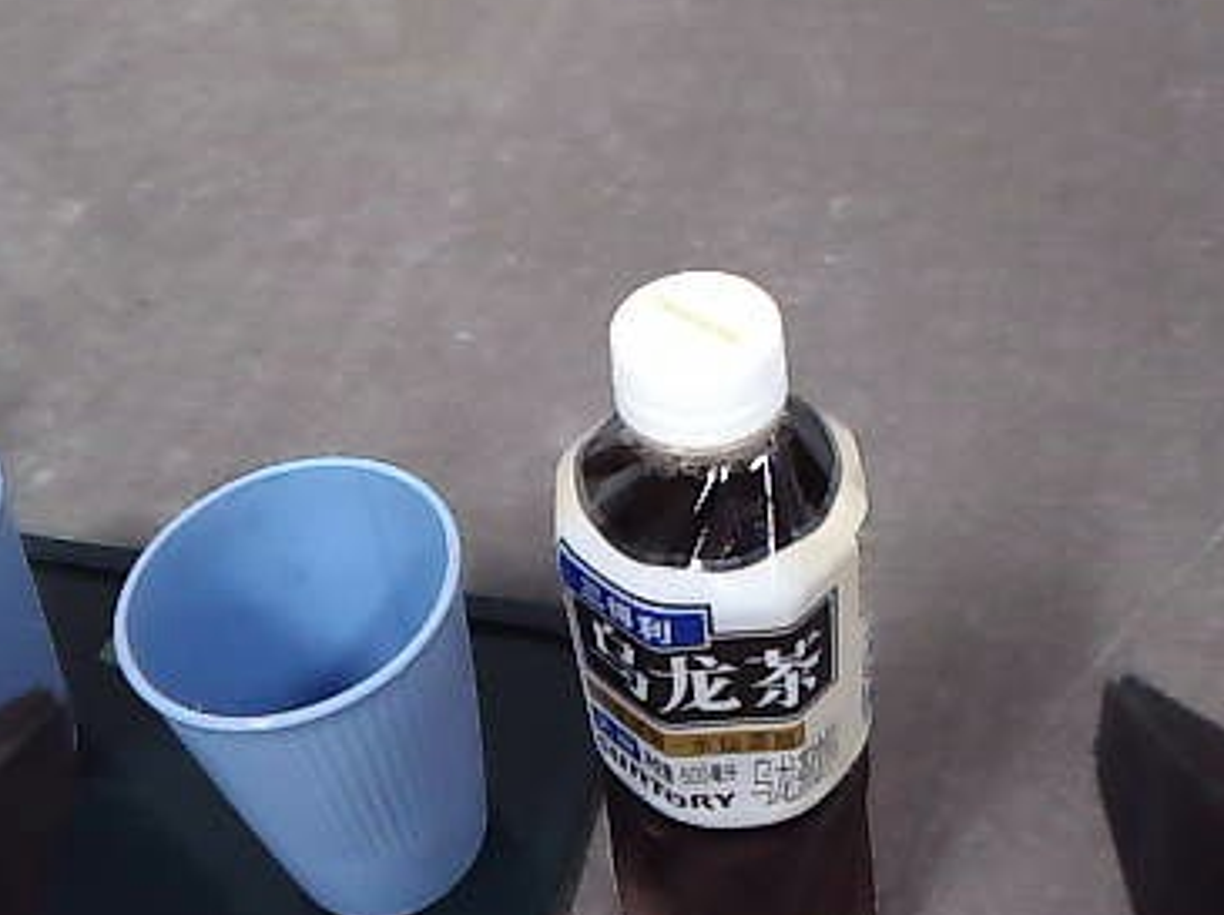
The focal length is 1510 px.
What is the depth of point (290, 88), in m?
0.745
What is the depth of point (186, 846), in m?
0.432
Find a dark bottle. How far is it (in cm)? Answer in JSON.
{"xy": [722, 682], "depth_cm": 28.1}
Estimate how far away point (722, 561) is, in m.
0.268
